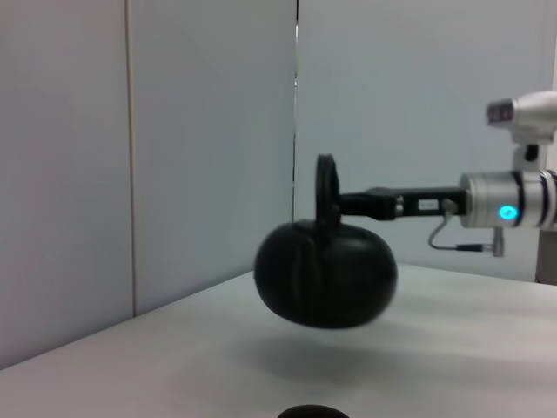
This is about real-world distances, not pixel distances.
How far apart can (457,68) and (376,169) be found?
195 millimetres

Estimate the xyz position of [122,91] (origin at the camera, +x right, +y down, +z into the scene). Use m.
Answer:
(-0.162, -0.129, 0.573)

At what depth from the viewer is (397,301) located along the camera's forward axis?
681 mm

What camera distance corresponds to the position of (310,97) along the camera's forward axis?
36.07 inches

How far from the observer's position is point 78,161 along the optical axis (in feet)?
1.748

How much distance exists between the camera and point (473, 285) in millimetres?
760

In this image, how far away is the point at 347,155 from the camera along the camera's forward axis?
0.900 metres

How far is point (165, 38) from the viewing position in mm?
626

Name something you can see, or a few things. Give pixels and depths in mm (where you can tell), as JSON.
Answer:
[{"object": "handle", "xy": [326, 187]}, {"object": "teapot", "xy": [326, 275], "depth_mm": 392}]

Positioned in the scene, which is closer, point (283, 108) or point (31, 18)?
point (31, 18)

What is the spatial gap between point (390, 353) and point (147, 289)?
0.293 meters

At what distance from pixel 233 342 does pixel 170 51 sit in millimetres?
346

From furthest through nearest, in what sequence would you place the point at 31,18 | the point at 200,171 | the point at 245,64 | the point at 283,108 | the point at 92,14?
the point at 283,108
the point at 245,64
the point at 200,171
the point at 92,14
the point at 31,18

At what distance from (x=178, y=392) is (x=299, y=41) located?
0.657m

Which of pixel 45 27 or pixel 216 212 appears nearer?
pixel 45 27

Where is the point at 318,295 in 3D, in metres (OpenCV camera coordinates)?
(0.034, 0.063, 0.393)

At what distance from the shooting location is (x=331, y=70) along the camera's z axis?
2.925 ft

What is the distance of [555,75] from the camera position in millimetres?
775
